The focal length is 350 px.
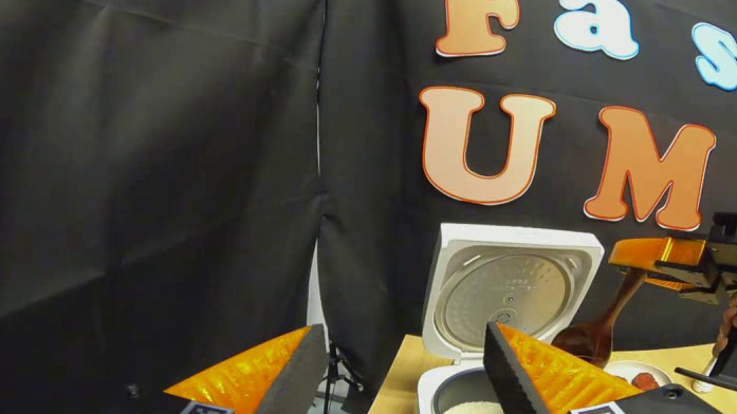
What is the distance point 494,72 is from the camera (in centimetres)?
73.3

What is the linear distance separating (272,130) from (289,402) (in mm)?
715

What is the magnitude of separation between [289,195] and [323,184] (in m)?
0.141

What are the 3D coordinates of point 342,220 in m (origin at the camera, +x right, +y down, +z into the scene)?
(-0.077, 0.044, 0.975)

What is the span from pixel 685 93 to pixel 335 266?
45.73 inches

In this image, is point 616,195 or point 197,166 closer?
point 197,166

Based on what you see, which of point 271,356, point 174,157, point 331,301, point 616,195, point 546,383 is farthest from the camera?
point 331,301

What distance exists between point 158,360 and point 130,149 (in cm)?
41.3

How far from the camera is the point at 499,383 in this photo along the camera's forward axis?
4.57 inches

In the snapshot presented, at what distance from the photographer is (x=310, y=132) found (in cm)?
88.5

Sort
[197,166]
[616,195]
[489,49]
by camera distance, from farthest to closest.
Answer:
1. [489,49]
2. [616,195]
3. [197,166]

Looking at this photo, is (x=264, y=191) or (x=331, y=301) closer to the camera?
(x=264, y=191)

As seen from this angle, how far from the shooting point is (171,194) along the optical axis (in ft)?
1.621

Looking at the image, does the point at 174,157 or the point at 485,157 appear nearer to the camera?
the point at 174,157

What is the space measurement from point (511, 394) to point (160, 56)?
1.946 ft

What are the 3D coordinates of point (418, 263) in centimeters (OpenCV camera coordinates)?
(13.8, 18.2, 93.4)

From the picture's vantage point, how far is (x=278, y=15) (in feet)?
2.128

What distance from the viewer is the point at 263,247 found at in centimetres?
76.6

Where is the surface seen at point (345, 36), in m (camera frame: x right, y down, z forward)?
(-0.078, -0.542, 0.839)

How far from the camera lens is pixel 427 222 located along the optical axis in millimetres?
893

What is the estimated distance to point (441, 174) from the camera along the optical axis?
2.768 feet

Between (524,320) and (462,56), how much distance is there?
70.6 cm

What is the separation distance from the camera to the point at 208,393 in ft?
0.295
